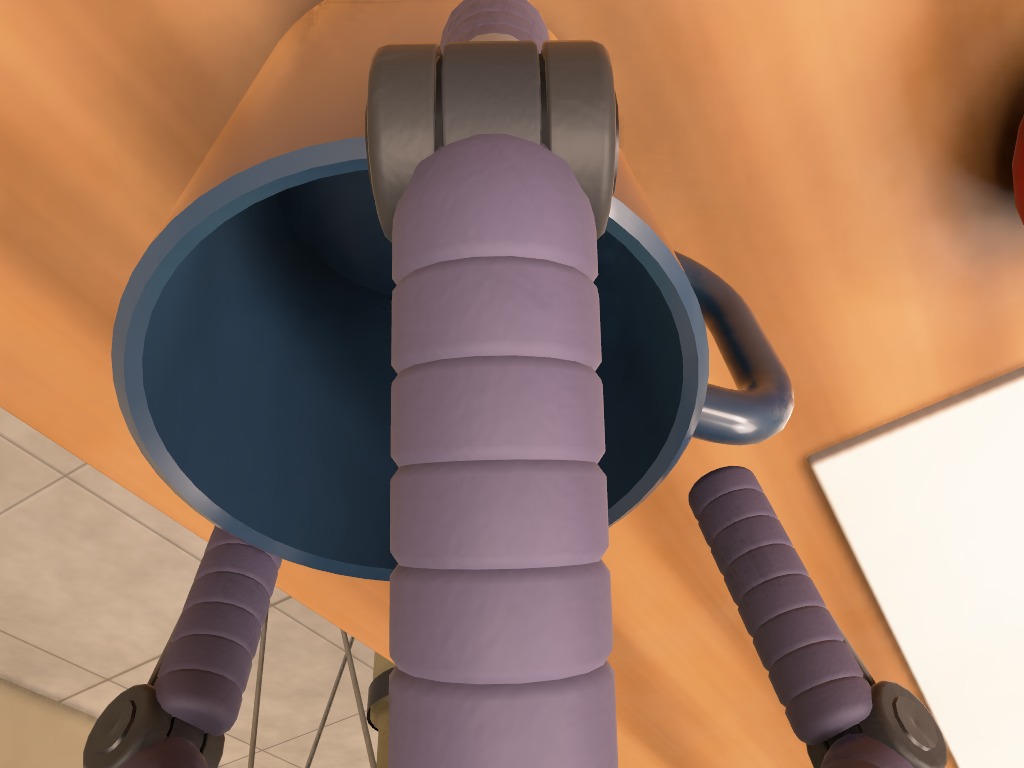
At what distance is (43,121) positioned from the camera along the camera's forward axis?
17.3cm

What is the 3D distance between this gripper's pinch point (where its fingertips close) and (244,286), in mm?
63

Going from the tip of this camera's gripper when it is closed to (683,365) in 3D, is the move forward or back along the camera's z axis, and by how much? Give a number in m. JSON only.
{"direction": "back", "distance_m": 0.020}

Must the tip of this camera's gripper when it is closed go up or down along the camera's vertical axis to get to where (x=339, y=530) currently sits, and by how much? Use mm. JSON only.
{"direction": "down", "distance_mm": 29}

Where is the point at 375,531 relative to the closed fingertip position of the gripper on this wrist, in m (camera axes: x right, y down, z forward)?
(-0.026, 0.030, 0.013)

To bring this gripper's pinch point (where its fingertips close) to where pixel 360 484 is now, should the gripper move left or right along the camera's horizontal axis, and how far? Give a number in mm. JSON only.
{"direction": "left", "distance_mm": 30}

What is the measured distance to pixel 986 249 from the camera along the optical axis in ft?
0.715

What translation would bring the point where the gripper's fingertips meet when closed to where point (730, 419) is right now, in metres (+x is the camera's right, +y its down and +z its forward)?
(0.043, 0.008, 0.005)

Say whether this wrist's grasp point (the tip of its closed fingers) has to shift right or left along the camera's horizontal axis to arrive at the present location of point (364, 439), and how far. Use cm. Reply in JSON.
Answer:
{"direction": "left", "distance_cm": 3.1}

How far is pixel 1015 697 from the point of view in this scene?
1.358 feet

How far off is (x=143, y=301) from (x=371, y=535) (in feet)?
0.219

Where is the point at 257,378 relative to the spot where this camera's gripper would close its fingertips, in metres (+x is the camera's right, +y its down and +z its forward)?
(-0.051, 0.000, 0.017)

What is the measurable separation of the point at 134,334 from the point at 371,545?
0.063 metres

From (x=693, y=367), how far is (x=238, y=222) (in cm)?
10.1

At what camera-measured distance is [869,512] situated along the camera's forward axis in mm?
290

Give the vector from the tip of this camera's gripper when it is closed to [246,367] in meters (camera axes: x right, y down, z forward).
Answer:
(-0.052, -0.002, 0.015)

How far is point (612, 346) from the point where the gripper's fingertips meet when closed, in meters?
0.030

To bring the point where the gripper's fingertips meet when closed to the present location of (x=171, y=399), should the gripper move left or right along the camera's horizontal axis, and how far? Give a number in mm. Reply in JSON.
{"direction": "left", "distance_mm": 54}

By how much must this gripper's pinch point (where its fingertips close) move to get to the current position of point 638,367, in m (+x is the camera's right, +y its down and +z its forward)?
(0.025, -0.002, 0.006)

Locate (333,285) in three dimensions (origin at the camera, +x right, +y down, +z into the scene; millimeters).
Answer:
(-47, -26, 194)
